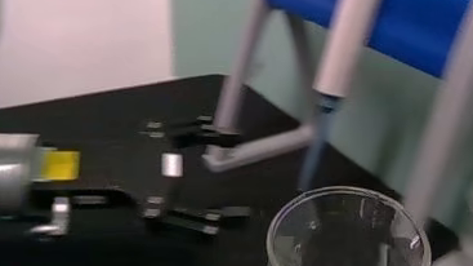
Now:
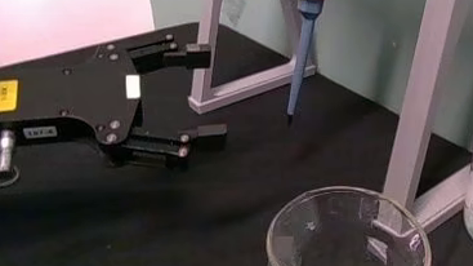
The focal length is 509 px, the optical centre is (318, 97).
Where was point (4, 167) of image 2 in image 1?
[62, 231]
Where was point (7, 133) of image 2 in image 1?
[64, 199]
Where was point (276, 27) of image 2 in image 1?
[290, 93]
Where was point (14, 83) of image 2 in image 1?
[76, 154]
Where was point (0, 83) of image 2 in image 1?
[63, 153]
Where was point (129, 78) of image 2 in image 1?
[171, 156]
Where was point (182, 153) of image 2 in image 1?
[211, 230]
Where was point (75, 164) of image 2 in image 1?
[100, 213]
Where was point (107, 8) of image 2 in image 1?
[131, 48]
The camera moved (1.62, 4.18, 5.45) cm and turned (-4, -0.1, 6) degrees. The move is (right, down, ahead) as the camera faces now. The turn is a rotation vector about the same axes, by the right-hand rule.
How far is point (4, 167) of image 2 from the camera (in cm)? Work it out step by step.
Match in image 1: (62, 231)
Lens distortion: small
Corrected for the turn = (62, 231) rotated by (4, 0.1, -6) degrees = (81, 219)
Parallax in x = 81 - 4 = 77 px
Pixels from centre = 81 - 318 = -237 px
Depth = (focal length × move right - pixels from centre × move ahead) / parallax = (509 × 1.62 - (-237) × 5.45) / 77 = (824.58 - (-1291.65)) / 77 = 2116.23 / 77 = 27.5 cm
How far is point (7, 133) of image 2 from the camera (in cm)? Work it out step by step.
Match in image 1: (64, 199)
Lens distortion: small
Corrected for the turn = (64, 199) rotated by (4, 0.1, -6) degrees = (78, 188)
Parallax in x = 78 - 7 = 71 px
Pixels from centre = 78 - 318 = -240 px
Depth = (focal length × move right - pixels from centre × move ahead) / parallax = (509 × 1.62 - (-240) × 5.45) / 71 = (824.58 - (-1308)) / 71 = 2132.58 / 71 = 30.0 cm
